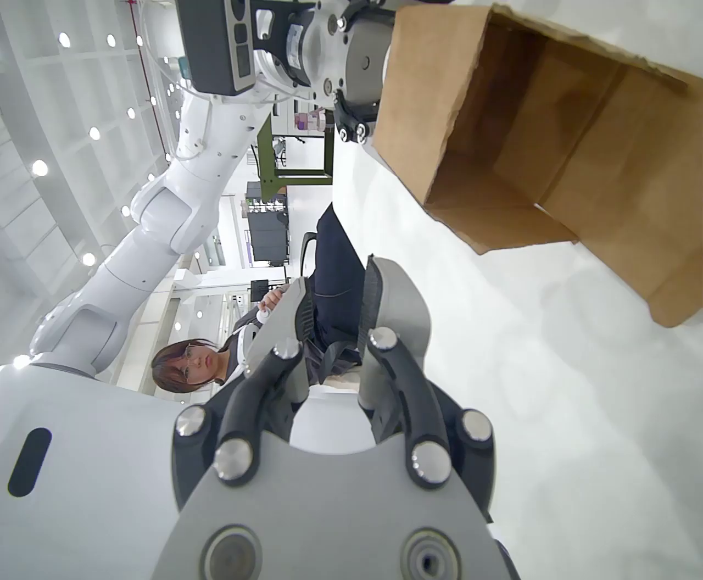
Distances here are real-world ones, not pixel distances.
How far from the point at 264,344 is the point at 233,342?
984 millimetres

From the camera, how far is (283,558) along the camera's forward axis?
4.2 centimetres

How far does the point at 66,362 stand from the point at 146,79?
8.059 metres

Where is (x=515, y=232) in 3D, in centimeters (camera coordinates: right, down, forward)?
(8.8, -2.4, 12.8)

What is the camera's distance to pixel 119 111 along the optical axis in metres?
4.899

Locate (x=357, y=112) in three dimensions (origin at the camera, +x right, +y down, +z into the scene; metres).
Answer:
(0.012, -0.127, 0.194)

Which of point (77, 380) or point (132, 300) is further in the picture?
point (132, 300)

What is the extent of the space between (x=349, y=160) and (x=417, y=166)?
0.402 m

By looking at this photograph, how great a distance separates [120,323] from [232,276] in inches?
242.89

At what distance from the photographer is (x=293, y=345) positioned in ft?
0.284

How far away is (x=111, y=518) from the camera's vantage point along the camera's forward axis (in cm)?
24.5

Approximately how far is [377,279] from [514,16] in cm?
10.1

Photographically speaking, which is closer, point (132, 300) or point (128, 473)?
point (128, 473)

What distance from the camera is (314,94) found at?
0.225 meters

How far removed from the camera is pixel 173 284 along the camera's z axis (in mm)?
5758

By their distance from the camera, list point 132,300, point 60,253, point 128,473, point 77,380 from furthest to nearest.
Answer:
point 60,253
point 132,300
point 77,380
point 128,473

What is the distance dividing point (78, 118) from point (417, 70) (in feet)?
21.295

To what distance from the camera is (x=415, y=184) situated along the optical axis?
14.2 cm

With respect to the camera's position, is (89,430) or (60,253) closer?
(89,430)

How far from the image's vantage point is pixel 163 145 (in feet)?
20.686

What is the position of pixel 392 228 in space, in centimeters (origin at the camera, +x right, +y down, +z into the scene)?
(6.9, -7.1, 36.3)

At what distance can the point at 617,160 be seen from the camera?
4.34 inches

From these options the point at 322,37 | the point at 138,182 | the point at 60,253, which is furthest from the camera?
the point at 138,182
